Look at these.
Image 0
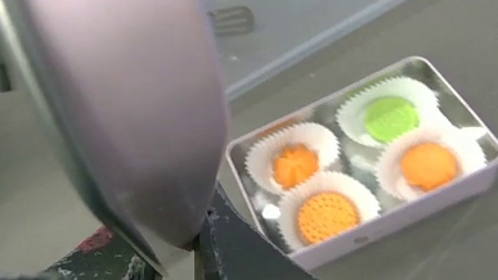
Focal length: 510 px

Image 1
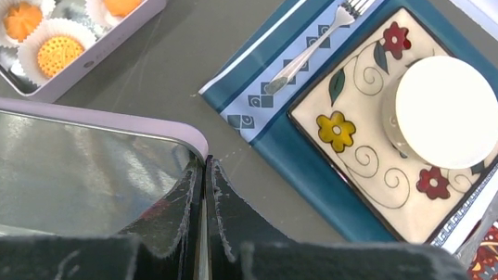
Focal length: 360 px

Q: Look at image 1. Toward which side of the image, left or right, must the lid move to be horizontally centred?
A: left
